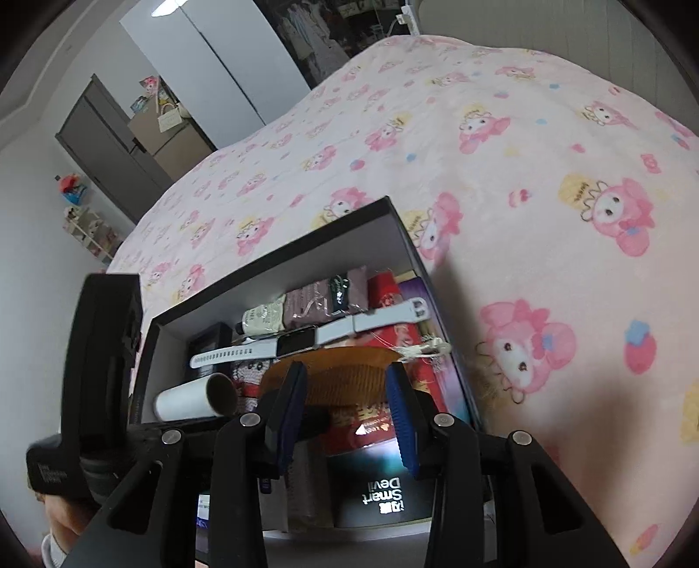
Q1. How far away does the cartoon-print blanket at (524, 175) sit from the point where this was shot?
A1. approximately 20.2 cm

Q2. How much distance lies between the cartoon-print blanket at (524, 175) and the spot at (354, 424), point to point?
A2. approximately 26.9 cm

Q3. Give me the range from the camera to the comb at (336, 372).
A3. approximately 17.8 cm

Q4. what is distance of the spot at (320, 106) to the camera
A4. approximately 72.2 cm

